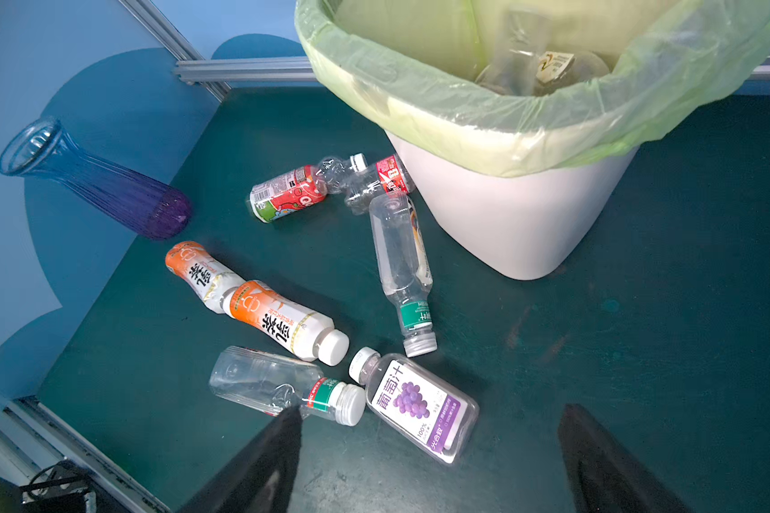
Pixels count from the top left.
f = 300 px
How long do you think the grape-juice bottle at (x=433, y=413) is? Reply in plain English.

That's around 6.1 inches.

